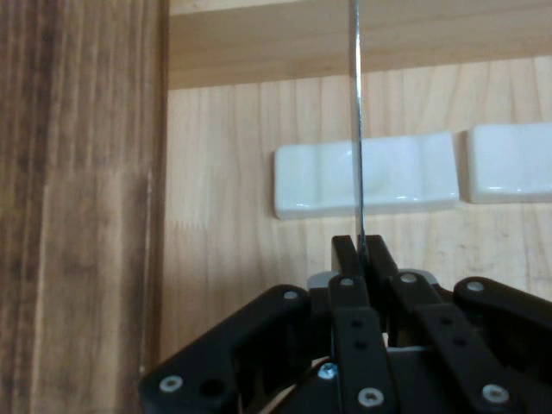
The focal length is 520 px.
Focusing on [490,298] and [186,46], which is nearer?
[490,298]

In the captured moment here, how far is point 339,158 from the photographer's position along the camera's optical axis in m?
0.301

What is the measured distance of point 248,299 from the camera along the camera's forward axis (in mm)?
314

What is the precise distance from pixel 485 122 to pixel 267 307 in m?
0.226

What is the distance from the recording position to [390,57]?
0.312 metres

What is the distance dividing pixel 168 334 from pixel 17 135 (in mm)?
144

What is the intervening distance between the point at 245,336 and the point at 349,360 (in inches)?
1.17

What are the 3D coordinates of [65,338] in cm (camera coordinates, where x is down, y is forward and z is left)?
(5.4, 21.6, 8.7)

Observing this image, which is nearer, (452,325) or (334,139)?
(452,325)

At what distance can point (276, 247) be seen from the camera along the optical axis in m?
0.317

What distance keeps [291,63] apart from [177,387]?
24.6 centimetres

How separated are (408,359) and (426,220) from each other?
0.660 ft

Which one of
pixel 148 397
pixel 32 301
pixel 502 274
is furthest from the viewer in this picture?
pixel 502 274

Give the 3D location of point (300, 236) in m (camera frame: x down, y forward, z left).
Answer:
(0.019, 0.316, -0.015)

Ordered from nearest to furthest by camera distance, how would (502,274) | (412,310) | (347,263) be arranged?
(412,310) → (347,263) → (502,274)

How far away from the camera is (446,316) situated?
0.396ft

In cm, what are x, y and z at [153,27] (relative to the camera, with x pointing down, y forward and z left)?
(-8.2, 24.1, 5.6)

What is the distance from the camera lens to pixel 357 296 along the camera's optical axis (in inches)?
5.64

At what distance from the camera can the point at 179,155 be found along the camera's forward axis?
340mm

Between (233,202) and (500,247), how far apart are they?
0.520 feet

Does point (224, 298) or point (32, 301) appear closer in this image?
point (32, 301)

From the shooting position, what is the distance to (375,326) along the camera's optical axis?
0.386 ft

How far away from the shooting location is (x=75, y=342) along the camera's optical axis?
21.5cm
